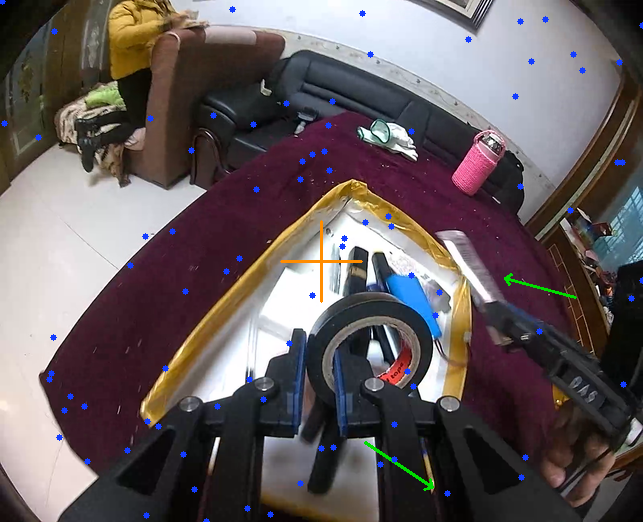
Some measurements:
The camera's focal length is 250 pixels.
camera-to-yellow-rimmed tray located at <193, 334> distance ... 0.123 m
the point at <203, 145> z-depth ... 1.107 m
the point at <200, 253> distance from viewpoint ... 0.198 m
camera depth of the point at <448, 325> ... 0.244 m
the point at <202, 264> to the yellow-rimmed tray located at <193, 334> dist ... 0.085 m
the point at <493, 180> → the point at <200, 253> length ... 1.772 m
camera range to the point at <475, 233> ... 0.436 m
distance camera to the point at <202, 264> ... 0.193 m
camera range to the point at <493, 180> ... 1.275 m
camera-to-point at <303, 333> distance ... 0.113 m
